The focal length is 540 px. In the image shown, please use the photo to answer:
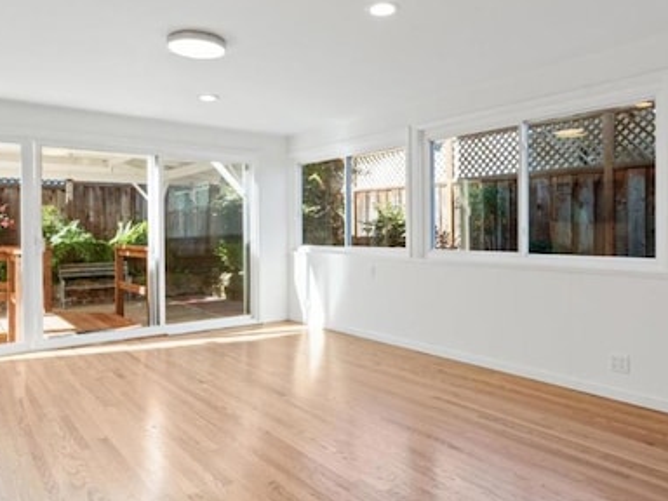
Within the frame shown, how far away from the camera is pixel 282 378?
13.5ft

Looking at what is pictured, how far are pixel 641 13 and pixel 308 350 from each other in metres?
3.63

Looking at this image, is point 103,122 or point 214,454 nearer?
point 214,454

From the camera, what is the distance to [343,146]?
5.76 m

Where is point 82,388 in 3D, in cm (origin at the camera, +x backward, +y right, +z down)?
(-385, -179, 98)

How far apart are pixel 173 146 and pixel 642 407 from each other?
4859 millimetres

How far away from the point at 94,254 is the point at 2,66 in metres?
2.34

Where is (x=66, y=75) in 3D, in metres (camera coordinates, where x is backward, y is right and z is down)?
(-3.99, -2.00, -1.31)

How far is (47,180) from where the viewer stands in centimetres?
509

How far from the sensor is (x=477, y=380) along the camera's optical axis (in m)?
4.02

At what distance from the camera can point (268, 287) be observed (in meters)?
6.57

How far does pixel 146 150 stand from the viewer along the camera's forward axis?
18.4 feet

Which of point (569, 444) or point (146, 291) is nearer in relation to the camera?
point (569, 444)

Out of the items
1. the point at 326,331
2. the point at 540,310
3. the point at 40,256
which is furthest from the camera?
the point at 326,331

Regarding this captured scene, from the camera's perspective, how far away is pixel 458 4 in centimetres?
278

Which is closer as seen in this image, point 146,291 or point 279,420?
point 279,420

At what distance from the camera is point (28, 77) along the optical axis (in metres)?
4.03

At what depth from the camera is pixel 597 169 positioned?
372cm

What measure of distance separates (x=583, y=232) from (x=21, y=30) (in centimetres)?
384

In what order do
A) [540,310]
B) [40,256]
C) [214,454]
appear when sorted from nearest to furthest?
[214,454]
[540,310]
[40,256]

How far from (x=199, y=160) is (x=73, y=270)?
5.74ft

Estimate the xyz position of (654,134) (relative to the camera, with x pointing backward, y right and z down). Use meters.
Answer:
(-3.37, 2.03, -0.73)

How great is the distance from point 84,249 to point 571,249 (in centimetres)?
461
